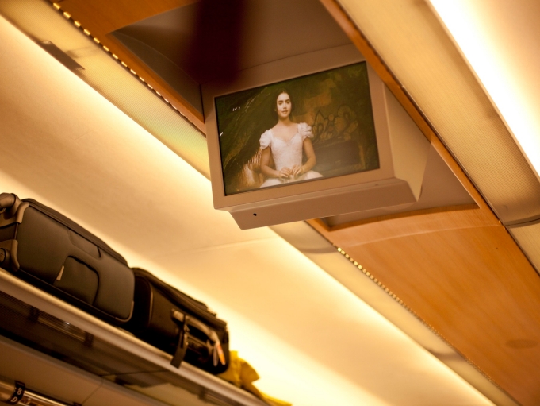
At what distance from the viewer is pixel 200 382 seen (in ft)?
9.18

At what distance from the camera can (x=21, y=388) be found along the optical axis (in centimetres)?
240

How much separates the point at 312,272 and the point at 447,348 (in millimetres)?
1396

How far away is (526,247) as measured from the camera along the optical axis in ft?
9.30

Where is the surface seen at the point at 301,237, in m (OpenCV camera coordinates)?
(0.16, 0.17, 2.95)

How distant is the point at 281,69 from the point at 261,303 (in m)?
2.41

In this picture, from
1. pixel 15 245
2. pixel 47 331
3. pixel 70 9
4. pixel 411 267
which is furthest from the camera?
pixel 411 267

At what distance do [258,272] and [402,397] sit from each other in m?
2.89

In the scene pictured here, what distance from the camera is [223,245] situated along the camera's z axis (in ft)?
10.9

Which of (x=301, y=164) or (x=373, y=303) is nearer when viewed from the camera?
(x=301, y=164)

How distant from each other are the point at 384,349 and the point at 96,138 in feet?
9.91

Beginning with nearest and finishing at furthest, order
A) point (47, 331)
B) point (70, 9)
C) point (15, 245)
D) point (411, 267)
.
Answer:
1. point (70, 9)
2. point (15, 245)
3. point (47, 331)
4. point (411, 267)

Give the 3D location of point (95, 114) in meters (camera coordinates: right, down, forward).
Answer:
(-0.68, -0.35, 2.32)

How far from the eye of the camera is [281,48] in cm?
181

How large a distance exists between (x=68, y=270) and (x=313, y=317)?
89.2 inches

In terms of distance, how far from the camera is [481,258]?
9.79ft

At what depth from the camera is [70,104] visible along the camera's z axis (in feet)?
7.44

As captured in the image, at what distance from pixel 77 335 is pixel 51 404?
1.36 ft

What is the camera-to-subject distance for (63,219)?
2.29 m

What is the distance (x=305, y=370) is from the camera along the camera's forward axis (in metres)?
5.01

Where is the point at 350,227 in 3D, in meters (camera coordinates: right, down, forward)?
(0.38, 0.11, 2.76)
